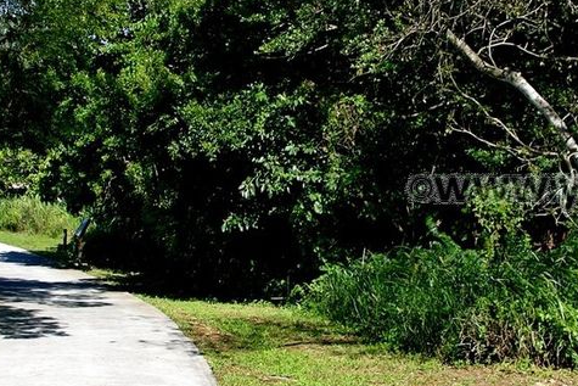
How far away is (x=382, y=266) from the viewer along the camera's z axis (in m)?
12.6

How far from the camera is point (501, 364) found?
358 inches

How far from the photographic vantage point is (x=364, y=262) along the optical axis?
45.6ft

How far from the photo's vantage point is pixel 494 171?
1274cm

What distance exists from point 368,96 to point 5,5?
589 cm

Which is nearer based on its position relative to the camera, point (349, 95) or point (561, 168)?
point (561, 168)

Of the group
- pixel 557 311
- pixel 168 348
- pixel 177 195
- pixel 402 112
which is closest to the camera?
pixel 557 311

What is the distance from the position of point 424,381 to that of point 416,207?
5548 millimetres

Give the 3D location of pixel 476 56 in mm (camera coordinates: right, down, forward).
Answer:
(2060, -1498, 9636)

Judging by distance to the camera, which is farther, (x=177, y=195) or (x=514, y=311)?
(x=177, y=195)

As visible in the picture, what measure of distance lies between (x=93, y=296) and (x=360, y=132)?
643 cm

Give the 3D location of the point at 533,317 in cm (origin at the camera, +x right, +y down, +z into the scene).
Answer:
(255, 129, 918)

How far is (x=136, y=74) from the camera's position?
1822 cm

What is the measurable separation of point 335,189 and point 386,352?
441cm

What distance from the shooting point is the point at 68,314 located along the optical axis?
13896 millimetres

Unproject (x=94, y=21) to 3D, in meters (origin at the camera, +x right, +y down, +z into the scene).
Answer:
(-2.80, -2.47, 12.66)

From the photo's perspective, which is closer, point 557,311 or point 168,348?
point 557,311

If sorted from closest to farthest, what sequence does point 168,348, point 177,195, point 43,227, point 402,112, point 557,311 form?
point 557,311 < point 168,348 < point 402,112 < point 177,195 < point 43,227

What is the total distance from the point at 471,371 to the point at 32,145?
9.51m

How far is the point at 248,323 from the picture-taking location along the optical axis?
13.4 m

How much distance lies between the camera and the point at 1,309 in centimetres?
1445

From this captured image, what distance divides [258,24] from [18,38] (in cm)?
513

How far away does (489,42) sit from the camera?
33.0ft
